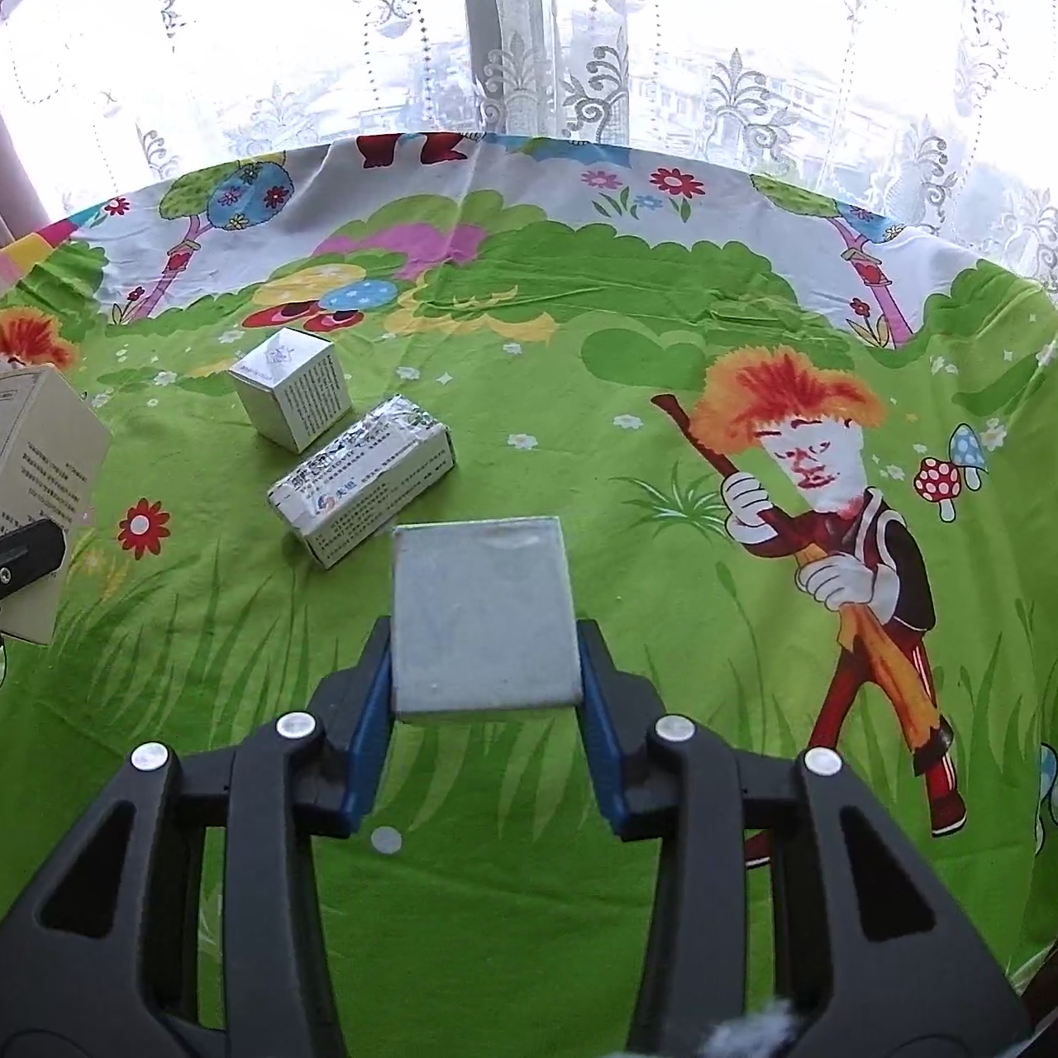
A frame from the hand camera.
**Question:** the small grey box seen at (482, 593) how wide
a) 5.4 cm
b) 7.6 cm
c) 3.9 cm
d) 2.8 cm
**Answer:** c

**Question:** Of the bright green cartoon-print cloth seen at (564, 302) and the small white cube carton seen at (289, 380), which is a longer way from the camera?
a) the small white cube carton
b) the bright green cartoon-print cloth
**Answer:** b

